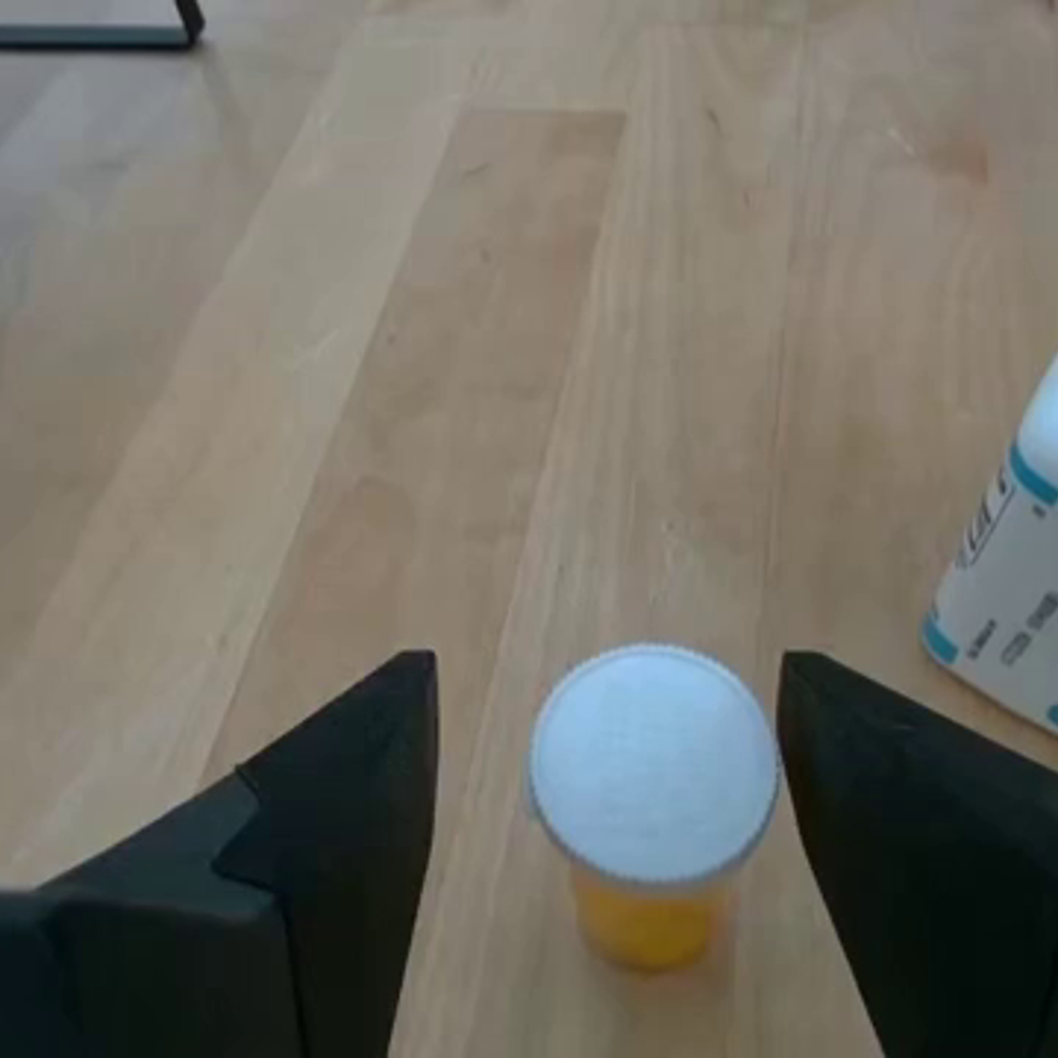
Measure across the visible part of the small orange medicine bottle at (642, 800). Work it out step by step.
True size ≈ 2.6 cm
Endpoints: (531, 749), (753, 851)
Size in pixels = √((753 - 531)² + (851 - 749)²) = 244 px
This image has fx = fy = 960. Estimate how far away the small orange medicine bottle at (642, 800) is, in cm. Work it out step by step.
Depth = focal length · true size / size in pixels = 960 · 2.6 / 244 = 10.2 cm
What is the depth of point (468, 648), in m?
0.178
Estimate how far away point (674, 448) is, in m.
0.199
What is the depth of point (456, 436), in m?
0.206
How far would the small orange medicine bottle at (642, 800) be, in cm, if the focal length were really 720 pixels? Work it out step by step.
Depth = focal length · true size / size in pixels = 720 · 2.6 / 244 = 7.7 cm
